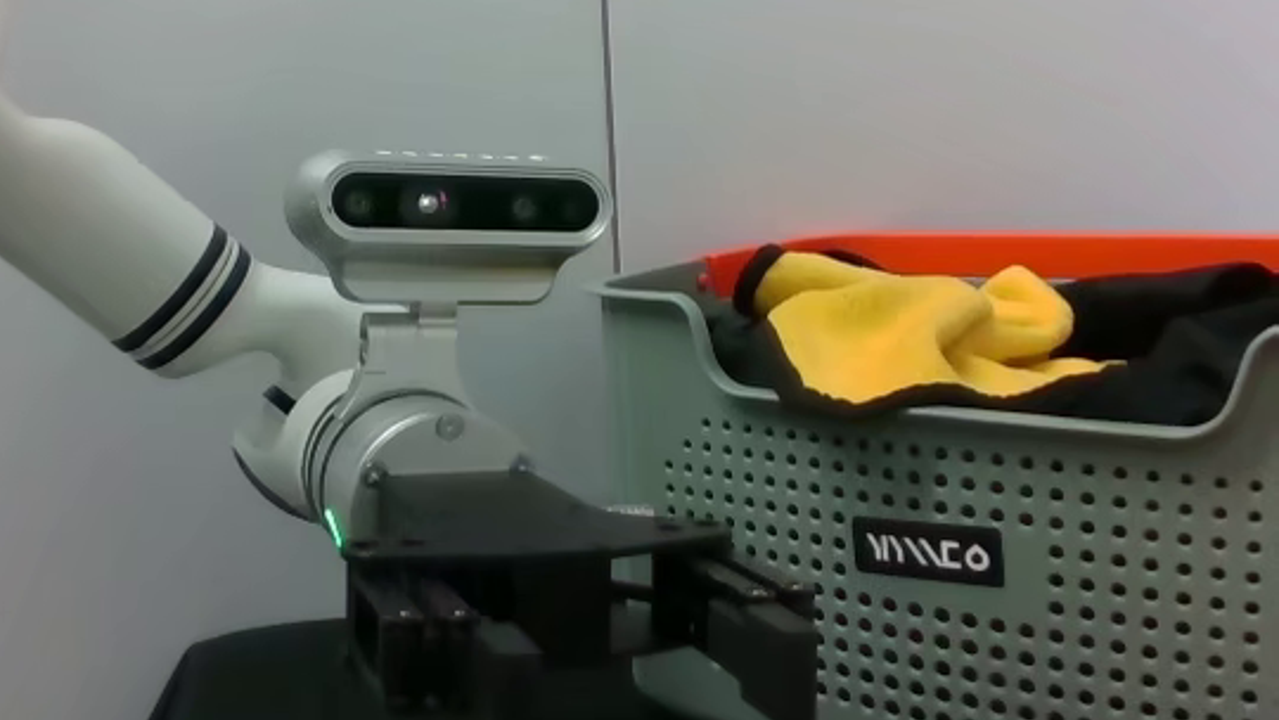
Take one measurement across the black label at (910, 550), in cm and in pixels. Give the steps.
Physical size ≈ 5.4 cm
Edges: (856, 546), (1002, 558)
Apparent size = √((1002 − 856)² + (558 − 546)²) = 146 px
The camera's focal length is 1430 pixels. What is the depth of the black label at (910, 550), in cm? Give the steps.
Distance from the camera = focal length × physical size / apparent size = 1430 × 5.4 / 146 = 52.9 cm
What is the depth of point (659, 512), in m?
0.607
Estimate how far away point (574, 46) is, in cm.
73.6
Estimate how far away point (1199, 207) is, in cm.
81.0
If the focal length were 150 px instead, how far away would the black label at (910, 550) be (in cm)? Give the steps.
Distance from the camera = focal length × physical size / apparent size = 150 × 5.4 / 146 = 5.5 cm
